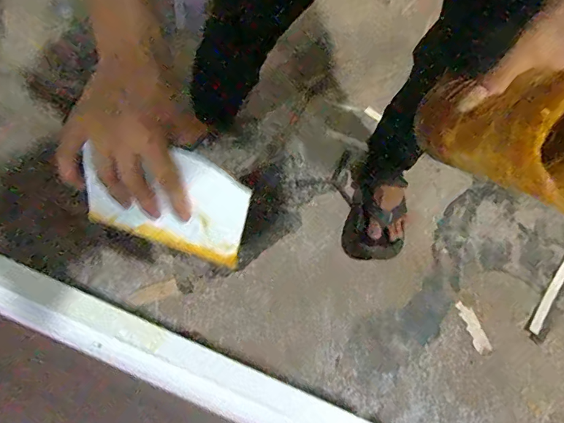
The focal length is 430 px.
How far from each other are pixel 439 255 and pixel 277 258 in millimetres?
358

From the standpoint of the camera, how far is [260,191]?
0.964 metres

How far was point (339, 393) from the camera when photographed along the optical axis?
32.85 inches

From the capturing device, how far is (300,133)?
1012mm

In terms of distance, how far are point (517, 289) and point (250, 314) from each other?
57.6cm

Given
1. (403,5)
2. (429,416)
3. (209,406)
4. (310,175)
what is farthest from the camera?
(403,5)

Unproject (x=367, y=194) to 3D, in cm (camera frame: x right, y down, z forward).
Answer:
(17.7, -3.6, 88.0)

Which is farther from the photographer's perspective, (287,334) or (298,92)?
(298,92)

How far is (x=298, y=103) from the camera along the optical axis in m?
1.041

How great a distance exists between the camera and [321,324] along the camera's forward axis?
0.884 meters

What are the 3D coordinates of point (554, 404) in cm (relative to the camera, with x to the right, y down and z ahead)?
(54.7, 38.7, 85.4)

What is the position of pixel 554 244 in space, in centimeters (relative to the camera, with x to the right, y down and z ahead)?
(60.0, 7.2, 93.7)

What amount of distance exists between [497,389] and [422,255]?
0.993 feet

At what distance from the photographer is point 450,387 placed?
2.802ft

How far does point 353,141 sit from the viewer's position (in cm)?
99.2

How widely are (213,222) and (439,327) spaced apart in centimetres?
67.7

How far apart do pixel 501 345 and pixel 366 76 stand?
27.09 inches

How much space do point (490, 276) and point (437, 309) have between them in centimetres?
14.2

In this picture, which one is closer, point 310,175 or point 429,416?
point 429,416

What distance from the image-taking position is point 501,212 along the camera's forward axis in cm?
95.6

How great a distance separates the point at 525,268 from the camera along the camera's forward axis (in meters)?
0.924

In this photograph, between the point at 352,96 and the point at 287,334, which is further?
the point at 352,96

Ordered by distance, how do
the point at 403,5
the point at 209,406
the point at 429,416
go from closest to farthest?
1. the point at 209,406
2. the point at 429,416
3. the point at 403,5
